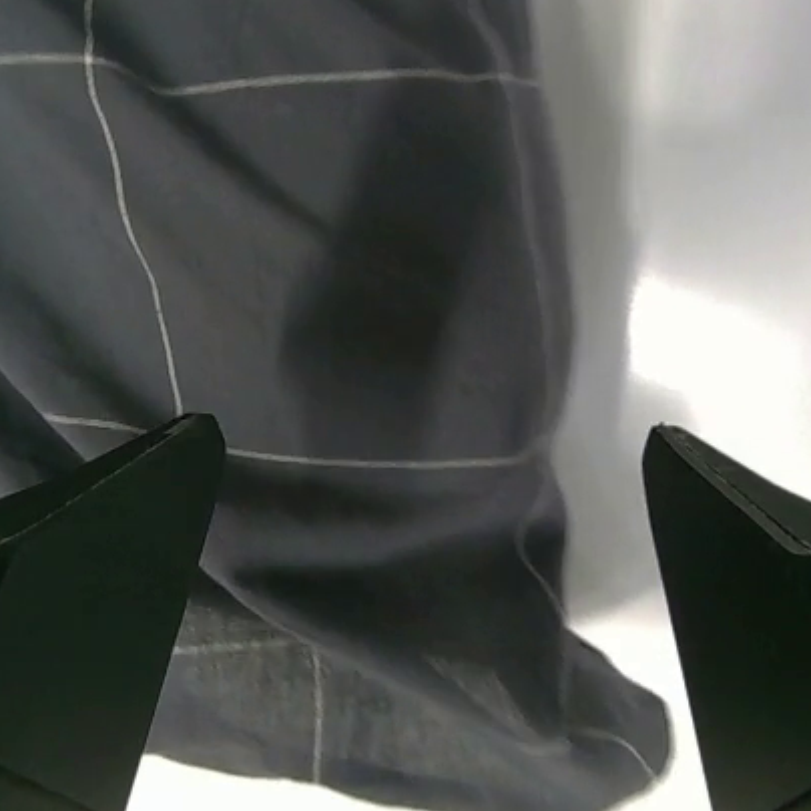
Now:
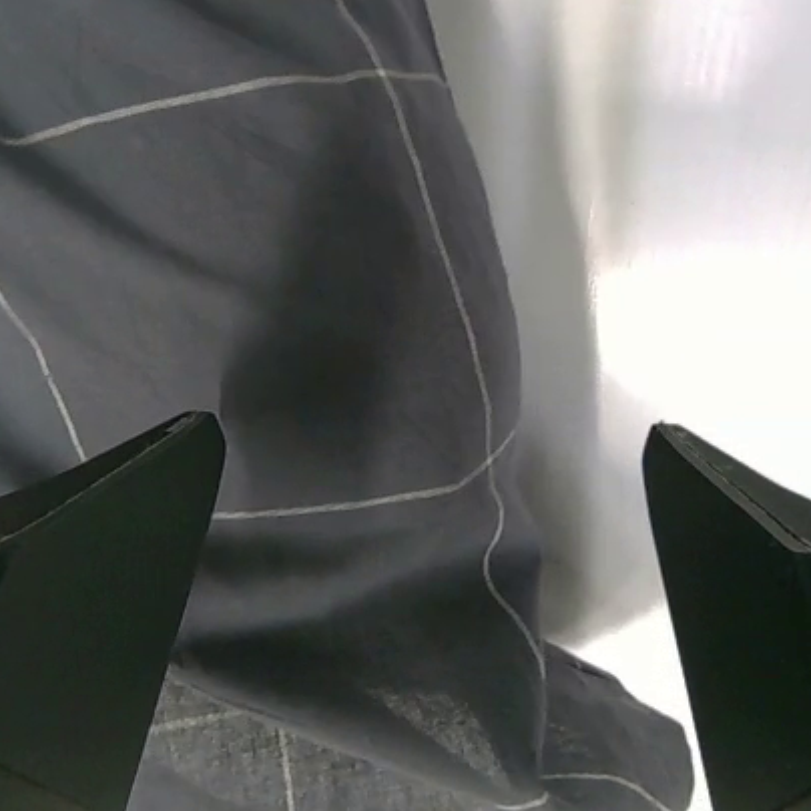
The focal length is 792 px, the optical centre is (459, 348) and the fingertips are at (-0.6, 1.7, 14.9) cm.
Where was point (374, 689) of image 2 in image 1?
[410, 637]
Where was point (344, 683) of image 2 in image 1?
[384, 627]
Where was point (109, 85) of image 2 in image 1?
[265, 52]
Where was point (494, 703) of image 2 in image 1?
[519, 658]
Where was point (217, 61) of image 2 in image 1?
[366, 45]
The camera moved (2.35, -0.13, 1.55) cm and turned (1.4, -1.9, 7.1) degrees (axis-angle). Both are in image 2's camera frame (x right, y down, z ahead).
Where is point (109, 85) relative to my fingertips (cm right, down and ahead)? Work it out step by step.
Same point in image 1: (265, 52)
Lens distortion: small
Without the rotation = (265, 52) rotated by (-1.4, 1.9, -7.1) degrees = (261, 100)
Shift in x = 261 - 109 = 152 px
Pixels from centre = 261 - 459 = -198 px
Depth = (focal length * move right - pixels from centre * move ahead) / shift = (792 * 2.35 - (-198) * 1.55) / 152 = (1861.2 - (-306.9)) / 152 = 2168.1 / 152 = 14.3 cm
Right of the camera = (x - centre x) * depth / focal length = (109 - 459) * 14.3 / 792 = -6.3 cm
Down from the camera = (y - centre y) * depth / focal length = (85 - 348) * 14.3 / 792 = -4.7 cm
From the fingertips = (right, down, depth) - fingertips = (-6.3, -4.7, 14.3) - (-0.6, 1.7, 14.9) = (-5.7, -6.4, -0.6) cm
Is that point where the fingertips would close? no
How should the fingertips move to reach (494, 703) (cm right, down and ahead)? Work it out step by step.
Same point in image 1: (519, 658)
Lens distortion: small
Without the rotation = (519, 658) rotated by (-1.4, 1.9, -7.1) degrees = (586, 670)
Shift in x = 586 - 494 = 92 px
Pixels from centre = 586 - 459 = 127 px
Depth = (focal length * move right - pixels from centre * move ahead) / shift = (792 * 2.35 - 127 * 1.55) / 92 = (1861.2 - 196.85) / 92 = 1664.35 / 92 = 18.1 cm
Right of the camera = (x - centre x) * depth / focal length = (494 - 459) * 18.1 / 792 = 0.8 cm
Down from the camera = (y - centre y) * depth / focal length = (703 - 348) * 18.1 / 792 = 8.1 cm
From the fingertips = (right, down, depth) - fingertips = (0.8, 8.1, 18.1) - (-0.6, 1.7, 14.9) = (1.4, 6.4, 3.2) cm
Is that point where the fingertips would close? no
